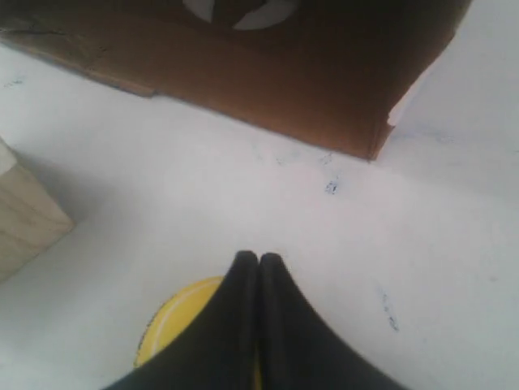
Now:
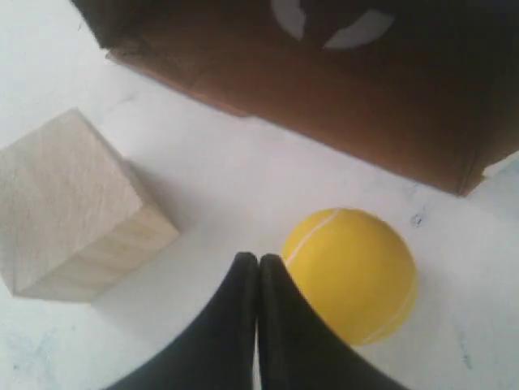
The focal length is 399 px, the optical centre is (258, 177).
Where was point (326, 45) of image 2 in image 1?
[235, 27]
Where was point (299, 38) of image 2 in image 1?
[209, 20]
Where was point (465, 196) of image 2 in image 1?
[375, 158]
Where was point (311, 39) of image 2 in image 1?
[219, 21]
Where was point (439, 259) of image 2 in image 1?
[356, 223]
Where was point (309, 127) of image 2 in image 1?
[220, 104]
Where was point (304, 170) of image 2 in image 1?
[217, 146]
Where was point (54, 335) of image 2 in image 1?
out of view
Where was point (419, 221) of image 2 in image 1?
[334, 188]
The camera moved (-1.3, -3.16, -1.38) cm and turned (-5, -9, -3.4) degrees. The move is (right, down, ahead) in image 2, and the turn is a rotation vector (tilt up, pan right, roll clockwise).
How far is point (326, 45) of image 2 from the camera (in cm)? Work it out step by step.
In image 1: (235, 27)
Lens distortion: small
With the camera's turn undone = (235, 27) rotated by (5, 9, 3.4) degrees = (309, -14)
Shift in y = -14 - 45 = -59 px
Pixels from centre = -14 - 177 = -191 px
Depth = (focal length * move down - pixels from centre * move ahead) / shift = (399 * (-3.16) - (-191) * (-1.38)) / (-59) = (-1260.84 - 263.58) / (-59) = -1524.42 / (-59) = 25.8 cm
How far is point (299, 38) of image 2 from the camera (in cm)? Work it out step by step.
In image 1: (209, 20)
Lens distortion: small
With the camera's turn undone = (209, 20) rotated by (5, 9, 3.4) degrees = (282, -22)
Shift in y = -22 - 38 = -60 px
Pixels from centre = -22 - 177 = -199 px
Depth = (focal length * move down - pixels from centre * move ahead) / shift = (399 * (-3.16) - (-199) * (-1.38)) / (-60) = (-1260.84 - 274.62) / (-60) = -1535.46 / (-60) = 25.6 cm
